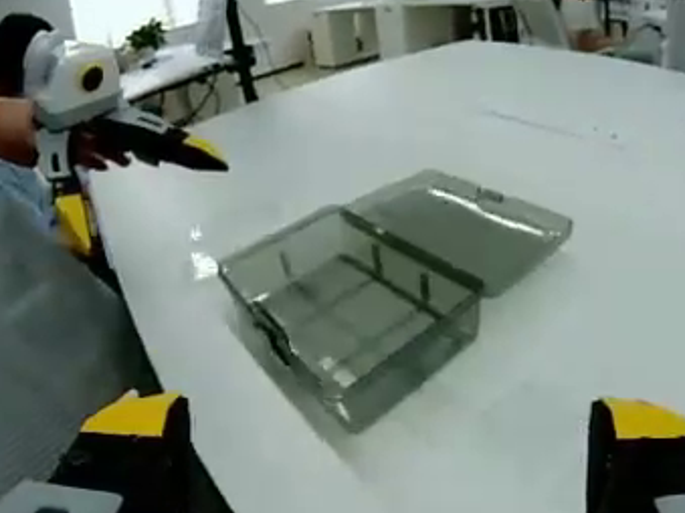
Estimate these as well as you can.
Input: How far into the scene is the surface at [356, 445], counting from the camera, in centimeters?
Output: Depth: 22.8 cm.
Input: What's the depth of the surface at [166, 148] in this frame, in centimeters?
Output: Roughly 36.1 cm.
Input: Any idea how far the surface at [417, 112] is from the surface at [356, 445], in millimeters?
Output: My estimate is 576 mm.
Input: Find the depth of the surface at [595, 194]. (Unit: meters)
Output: Around 0.385 m.
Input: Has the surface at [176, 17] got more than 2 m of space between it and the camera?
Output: Yep.
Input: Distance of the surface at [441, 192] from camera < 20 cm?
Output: Nope.
